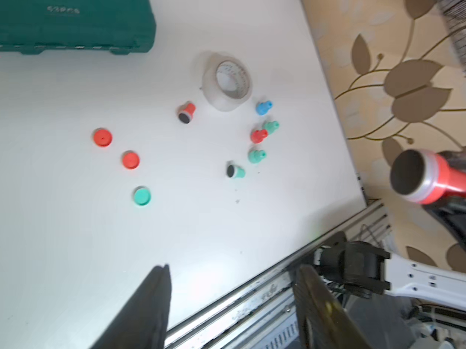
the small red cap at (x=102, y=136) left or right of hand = left
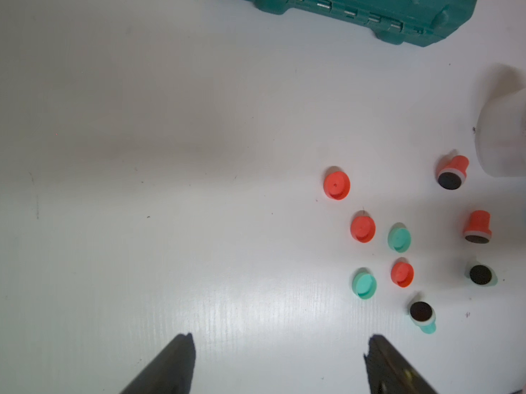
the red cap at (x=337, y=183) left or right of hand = right
